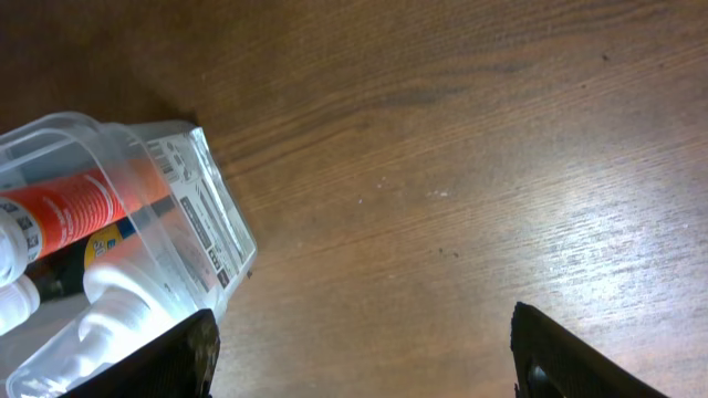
**At what distance from the camera does the container at (170,274) appear?**
roughly 16.9 centimeters

**left or right of the gripper, the container at (170,274)?**
left

